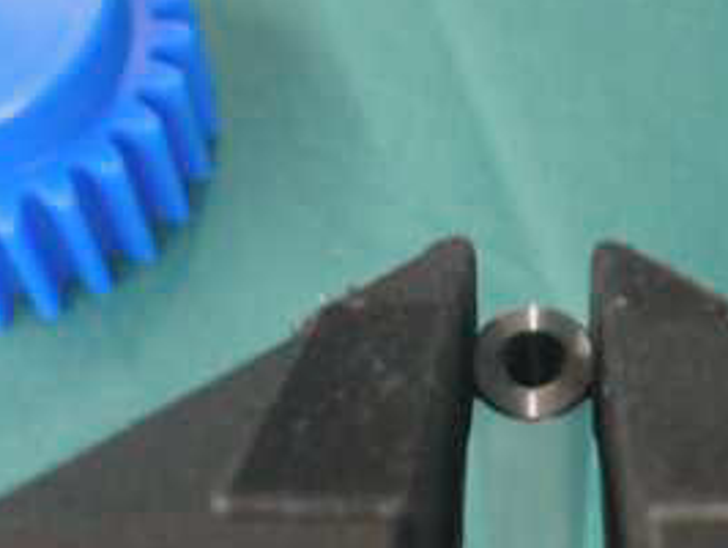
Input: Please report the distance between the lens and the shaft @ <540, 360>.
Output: ~15.5 cm
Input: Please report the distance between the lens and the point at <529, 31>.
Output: ~33.2 cm
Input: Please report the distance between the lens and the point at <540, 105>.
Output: ~32.4 cm
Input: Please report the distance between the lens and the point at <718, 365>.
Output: ~11.6 cm
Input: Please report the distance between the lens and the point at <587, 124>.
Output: ~32.1 cm
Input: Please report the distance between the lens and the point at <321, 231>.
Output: ~31.5 cm
